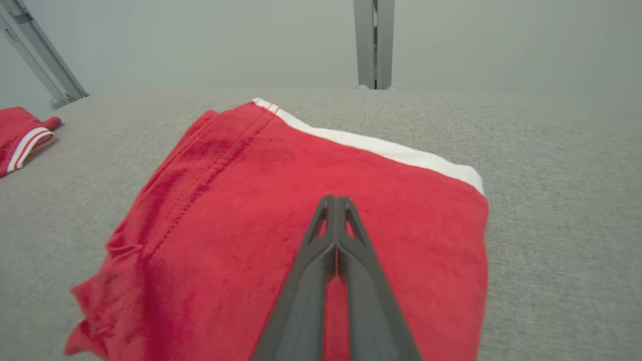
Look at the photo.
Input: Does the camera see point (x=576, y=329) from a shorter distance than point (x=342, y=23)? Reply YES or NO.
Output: YES
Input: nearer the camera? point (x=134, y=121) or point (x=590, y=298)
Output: Point (x=590, y=298)
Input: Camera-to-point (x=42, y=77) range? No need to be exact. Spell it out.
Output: Eight hundred sixty-one millimetres
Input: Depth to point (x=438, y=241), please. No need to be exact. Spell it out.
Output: One hundred twenty-one millimetres
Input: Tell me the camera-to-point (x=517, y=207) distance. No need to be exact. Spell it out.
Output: One hundred sixty-six millimetres
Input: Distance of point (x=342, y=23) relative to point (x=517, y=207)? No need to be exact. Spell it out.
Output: Five hundred twenty millimetres
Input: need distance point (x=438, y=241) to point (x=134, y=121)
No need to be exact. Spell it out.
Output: Three hundred seventy-two millimetres
